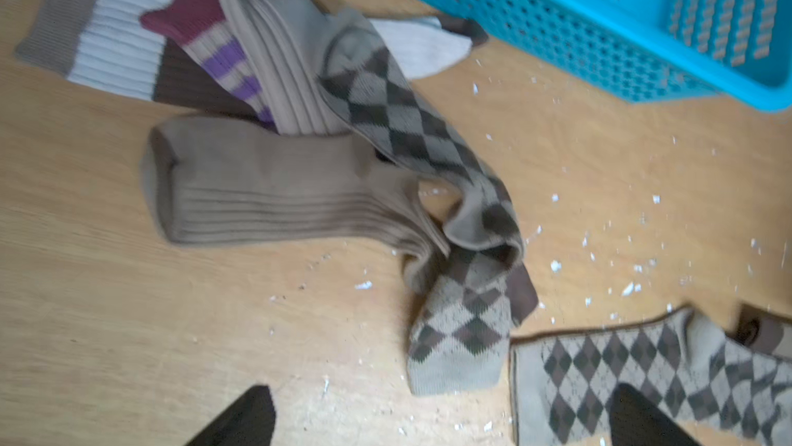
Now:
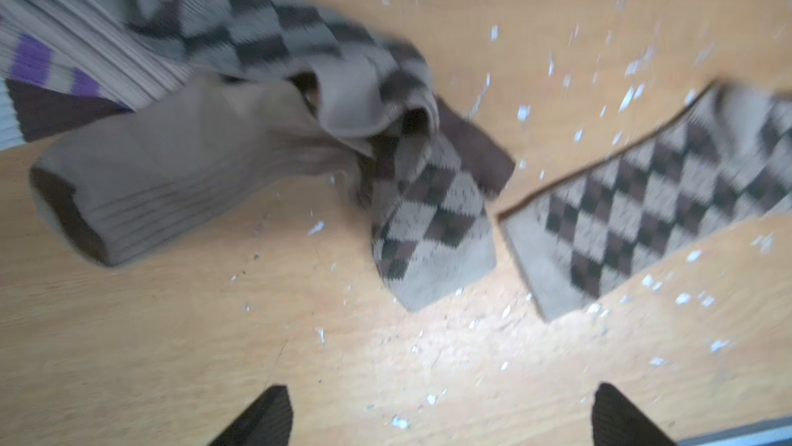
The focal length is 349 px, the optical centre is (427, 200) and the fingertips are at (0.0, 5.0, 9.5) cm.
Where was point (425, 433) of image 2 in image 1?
out of view
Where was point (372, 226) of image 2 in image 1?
[414, 306]
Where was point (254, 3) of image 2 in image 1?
[405, 99]
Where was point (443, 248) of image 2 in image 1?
[463, 350]
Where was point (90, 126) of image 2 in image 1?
[224, 120]
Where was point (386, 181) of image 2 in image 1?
[454, 282]
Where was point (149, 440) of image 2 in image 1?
[107, 426]
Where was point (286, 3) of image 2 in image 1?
[425, 108]
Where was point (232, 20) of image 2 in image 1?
[387, 104]
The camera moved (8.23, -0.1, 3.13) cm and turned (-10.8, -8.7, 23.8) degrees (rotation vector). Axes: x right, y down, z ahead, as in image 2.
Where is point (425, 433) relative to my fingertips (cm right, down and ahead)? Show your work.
Same point in image 1: out of view, so can't triangulate
Estimated depth ≈ 24.1 cm
Right of the camera ≈ -0.2 cm
Down from the camera ≈ 15.1 cm
From the fingertips = (right, down, depth) − fingertips = (-0.2, 15.1, 24.1) − (0.0, 5.0, 9.5) = (-0.2, 10.1, 14.6) cm
Between the fingers? no
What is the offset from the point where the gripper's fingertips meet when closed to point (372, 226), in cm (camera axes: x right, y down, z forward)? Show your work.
Same point in image 1: (414, 306)
Lens distortion: small
Corrected for the turn = (414, 306) rotated by (10.8, 8.7, -23.8) degrees = (495, 226)
Disparity in x = 495 − 372 = 123 px
Pixels from centre = 495 − 427 = 68 px
Depth = (focal length × move right − pixels from centre × move ahead) / disparity = (349 × 8.23 − 68 × 3.13) / 123 = (2872.27 − 212.84) / 123 = 2659.43 / 123 = 21.6 cm
Right of the camera = (x − centre x) × depth / focal length = (372 − 427) × 21.6 / 349 = -3.4 cm
Down from the camera = (y − centre y) × depth / focal length = (226 − 200) × 21.6 / 349 = 1.6 cm
From the fingertips = (right, down, depth) − fingertips = (-3.4, 1.6, 21.6) − (0.0, 5.0, 9.5) = (-3.4, -3.4, 12.1) cm
Between the fingers? no
